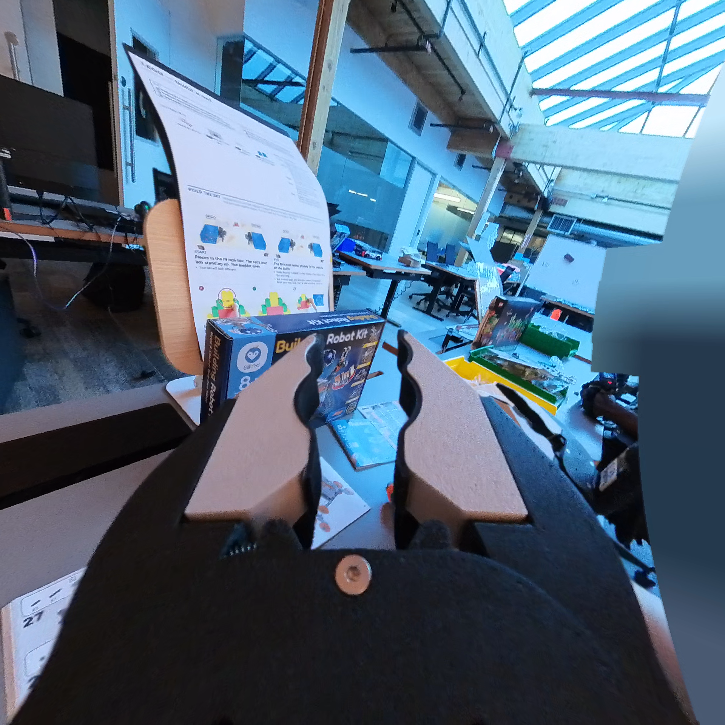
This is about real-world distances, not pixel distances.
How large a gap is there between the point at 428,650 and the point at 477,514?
26 millimetres

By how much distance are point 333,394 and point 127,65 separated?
13.259ft

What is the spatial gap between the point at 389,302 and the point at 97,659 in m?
3.769

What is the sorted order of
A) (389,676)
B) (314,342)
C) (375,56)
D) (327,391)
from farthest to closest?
(375,56)
(327,391)
(314,342)
(389,676)

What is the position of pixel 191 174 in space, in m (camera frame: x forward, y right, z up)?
(0.400, -0.225, 0.247)

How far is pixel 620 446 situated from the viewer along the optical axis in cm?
91.5

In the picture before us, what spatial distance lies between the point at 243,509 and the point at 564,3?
7118mm

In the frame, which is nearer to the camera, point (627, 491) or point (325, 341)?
point (627, 491)

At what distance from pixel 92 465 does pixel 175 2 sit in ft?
16.258

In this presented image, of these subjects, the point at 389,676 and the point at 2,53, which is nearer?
the point at 389,676

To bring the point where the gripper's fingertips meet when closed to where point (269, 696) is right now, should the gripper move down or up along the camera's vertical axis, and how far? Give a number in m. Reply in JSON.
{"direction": "down", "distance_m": 0.057}

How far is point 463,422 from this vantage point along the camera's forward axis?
84mm

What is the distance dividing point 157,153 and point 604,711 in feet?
15.066

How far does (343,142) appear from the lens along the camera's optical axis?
4864 mm

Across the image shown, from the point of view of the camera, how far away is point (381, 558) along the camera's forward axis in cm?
5.2

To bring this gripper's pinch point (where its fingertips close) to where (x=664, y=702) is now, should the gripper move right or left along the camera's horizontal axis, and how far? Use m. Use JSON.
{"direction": "right", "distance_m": 0.041}

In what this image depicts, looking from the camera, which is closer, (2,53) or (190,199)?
(190,199)

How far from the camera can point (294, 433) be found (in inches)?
3.21

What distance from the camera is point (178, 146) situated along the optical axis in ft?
1.276

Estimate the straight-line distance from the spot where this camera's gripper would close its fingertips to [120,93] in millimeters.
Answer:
4116

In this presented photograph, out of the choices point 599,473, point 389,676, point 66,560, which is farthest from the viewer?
point 599,473

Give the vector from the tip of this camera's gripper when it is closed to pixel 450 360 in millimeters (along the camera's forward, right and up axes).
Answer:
(716, 252, -9)

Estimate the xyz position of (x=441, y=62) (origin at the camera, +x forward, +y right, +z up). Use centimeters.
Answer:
(458.8, 118.8, 452.5)

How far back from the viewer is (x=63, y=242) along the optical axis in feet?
3.954

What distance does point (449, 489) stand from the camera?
0.067 m

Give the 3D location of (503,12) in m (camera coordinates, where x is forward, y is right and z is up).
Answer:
(4.013, 1.856, 4.621)

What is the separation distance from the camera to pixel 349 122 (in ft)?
15.628
